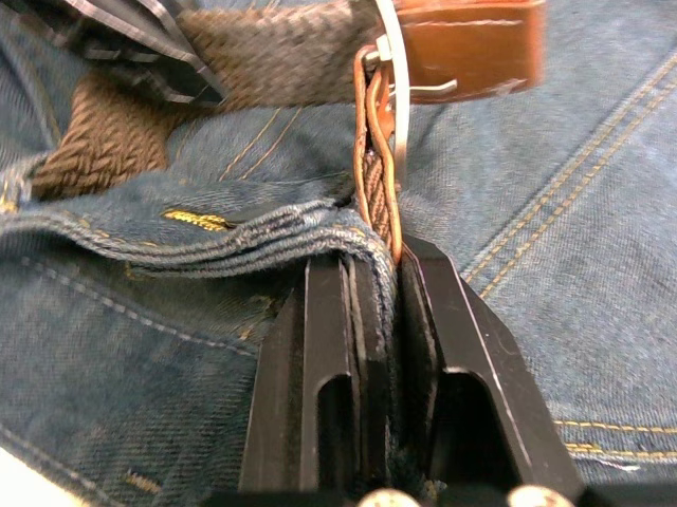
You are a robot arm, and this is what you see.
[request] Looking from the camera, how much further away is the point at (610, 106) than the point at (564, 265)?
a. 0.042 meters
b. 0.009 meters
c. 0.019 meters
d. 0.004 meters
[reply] a.
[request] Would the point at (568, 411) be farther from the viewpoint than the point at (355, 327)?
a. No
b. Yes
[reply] b.
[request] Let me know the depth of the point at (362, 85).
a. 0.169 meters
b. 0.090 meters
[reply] b.
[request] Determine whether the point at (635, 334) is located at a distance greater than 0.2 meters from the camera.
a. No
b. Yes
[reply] a.
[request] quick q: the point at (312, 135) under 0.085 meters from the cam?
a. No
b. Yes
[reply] a.
